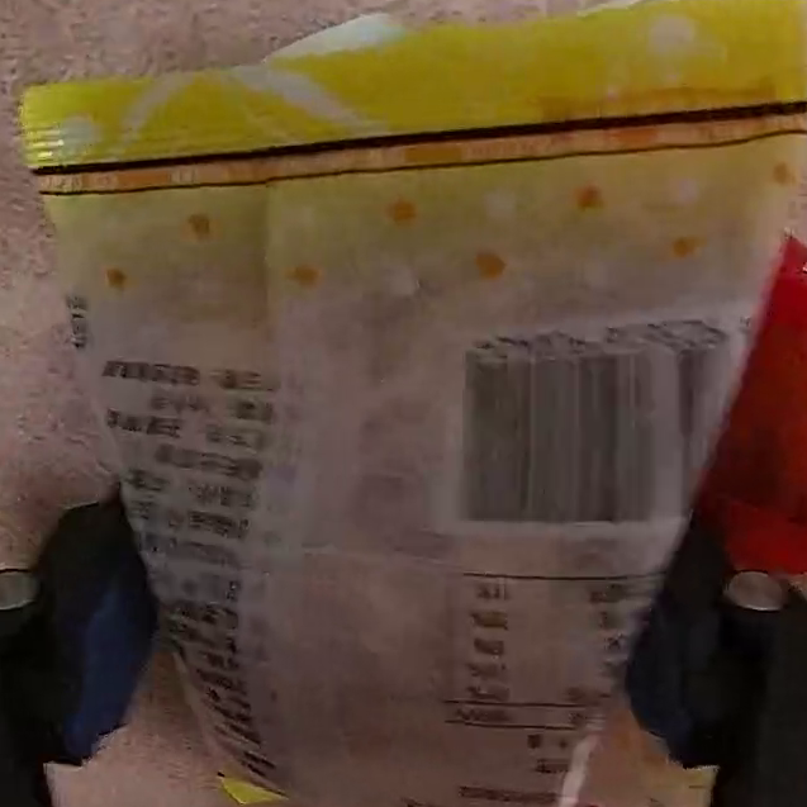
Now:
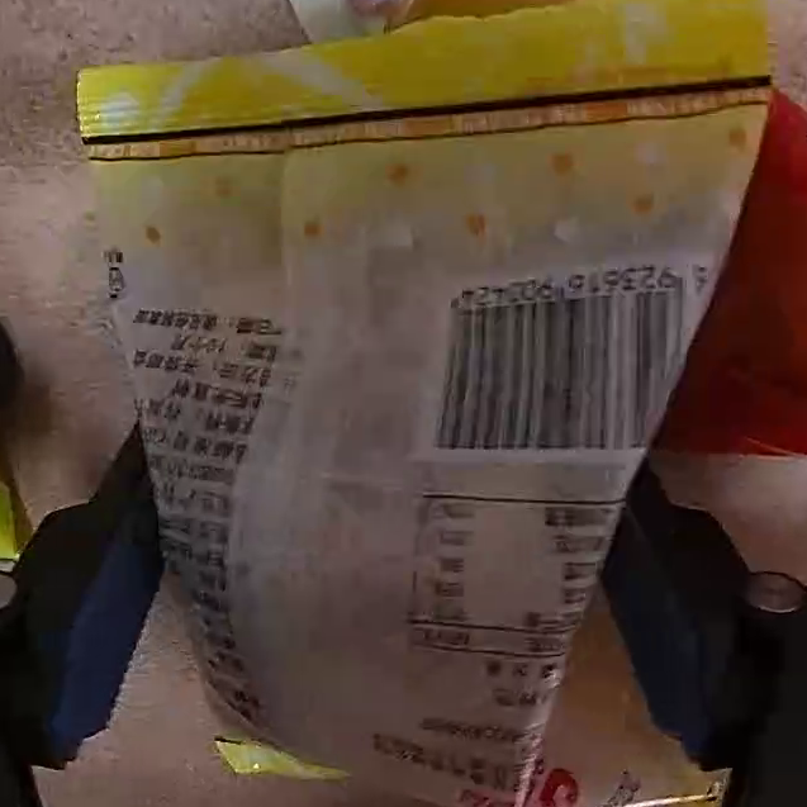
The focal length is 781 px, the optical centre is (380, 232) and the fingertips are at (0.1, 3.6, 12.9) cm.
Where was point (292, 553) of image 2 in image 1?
[308, 634]
